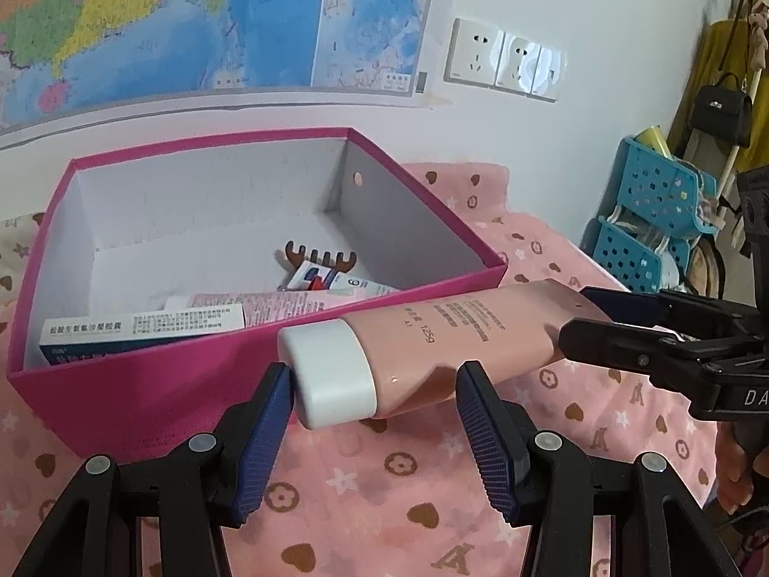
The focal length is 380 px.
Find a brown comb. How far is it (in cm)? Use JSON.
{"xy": [339, 264], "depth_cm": 34.4}
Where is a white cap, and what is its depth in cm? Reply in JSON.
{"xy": [325, 354], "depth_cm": 11.6}
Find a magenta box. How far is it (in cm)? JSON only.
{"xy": [142, 225], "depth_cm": 32.8}
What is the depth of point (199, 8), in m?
0.258
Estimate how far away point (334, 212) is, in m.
0.436
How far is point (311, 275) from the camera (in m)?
0.311
